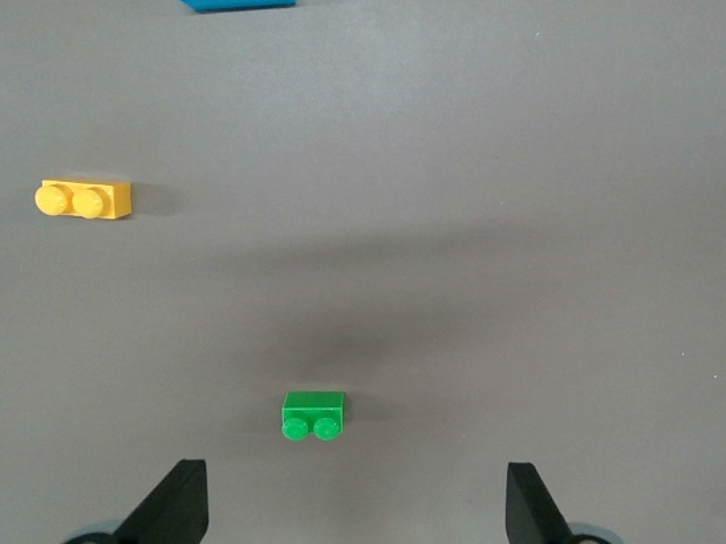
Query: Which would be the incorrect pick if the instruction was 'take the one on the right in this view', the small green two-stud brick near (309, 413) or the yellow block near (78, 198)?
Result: the yellow block
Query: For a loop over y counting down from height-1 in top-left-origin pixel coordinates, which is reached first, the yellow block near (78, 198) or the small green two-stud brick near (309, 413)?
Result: the small green two-stud brick
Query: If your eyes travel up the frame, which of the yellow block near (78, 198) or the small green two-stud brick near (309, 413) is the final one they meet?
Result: the yellow block
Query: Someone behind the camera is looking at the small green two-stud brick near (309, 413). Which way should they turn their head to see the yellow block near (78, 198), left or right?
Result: left
